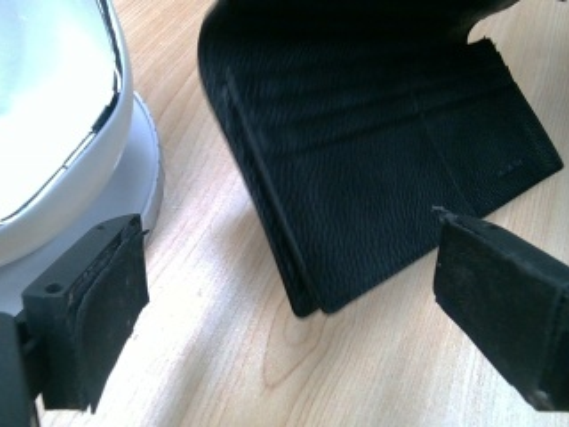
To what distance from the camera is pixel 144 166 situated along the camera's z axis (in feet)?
0.596

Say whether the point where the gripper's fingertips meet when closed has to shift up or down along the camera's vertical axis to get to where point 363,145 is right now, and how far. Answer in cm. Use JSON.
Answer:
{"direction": "up", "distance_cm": 3.5}

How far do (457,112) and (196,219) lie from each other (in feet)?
0.465

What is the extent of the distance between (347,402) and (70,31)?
0.642 ft

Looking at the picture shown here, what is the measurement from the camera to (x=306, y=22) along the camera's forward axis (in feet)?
0.482

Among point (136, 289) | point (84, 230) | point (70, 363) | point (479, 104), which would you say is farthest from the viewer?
point (479, 104)

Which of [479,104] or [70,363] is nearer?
[70,363]

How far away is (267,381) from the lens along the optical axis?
0.524 ft

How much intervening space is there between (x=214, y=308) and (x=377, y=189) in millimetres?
86

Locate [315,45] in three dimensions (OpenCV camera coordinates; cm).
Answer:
(1.2, -6.6, 15.4)

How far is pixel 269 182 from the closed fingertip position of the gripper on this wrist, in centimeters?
2.2

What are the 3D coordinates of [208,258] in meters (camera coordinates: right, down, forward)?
(-0.036, 0.021, 0.180)

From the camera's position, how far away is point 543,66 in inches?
10.99

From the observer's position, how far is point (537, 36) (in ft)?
0.966

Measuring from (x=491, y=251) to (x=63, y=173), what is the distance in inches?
4.50

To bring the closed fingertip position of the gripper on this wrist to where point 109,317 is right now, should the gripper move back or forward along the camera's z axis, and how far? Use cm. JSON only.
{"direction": "back", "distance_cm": 3.8}

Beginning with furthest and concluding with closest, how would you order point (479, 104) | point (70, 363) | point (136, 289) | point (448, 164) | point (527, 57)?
point (527, 57) → point (479, 104) → point (448, 164) → point (136, 289) → point (70, 363)

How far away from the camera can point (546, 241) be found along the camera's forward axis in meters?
0.214

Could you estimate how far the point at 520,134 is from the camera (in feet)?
0.748

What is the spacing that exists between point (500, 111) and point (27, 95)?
0.819 ft

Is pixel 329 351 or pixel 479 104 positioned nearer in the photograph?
pixel 329 351

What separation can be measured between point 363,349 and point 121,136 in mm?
133

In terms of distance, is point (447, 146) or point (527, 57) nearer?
point (447, 146)

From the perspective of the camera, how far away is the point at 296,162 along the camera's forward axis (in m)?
0.134

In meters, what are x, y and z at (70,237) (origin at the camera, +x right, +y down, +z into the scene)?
(-0.094, 0.011, 0.161)

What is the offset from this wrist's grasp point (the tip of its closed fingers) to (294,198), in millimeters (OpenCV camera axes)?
(4, -13, 16)

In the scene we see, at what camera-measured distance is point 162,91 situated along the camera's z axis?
8.72 inches
